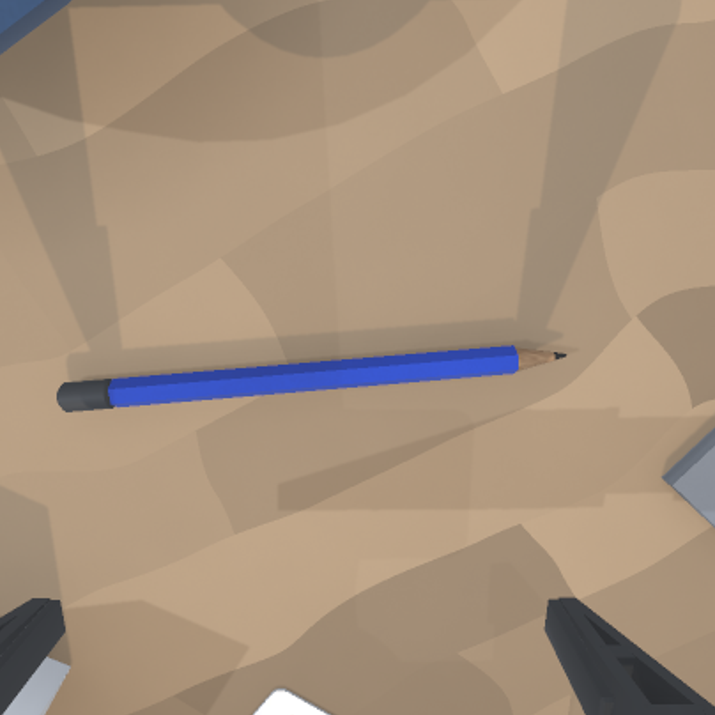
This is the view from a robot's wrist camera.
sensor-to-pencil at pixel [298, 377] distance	12 centimeters
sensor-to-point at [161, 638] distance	14 centimeters
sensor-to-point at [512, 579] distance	14 centimeters
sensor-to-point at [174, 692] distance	14 centimeters
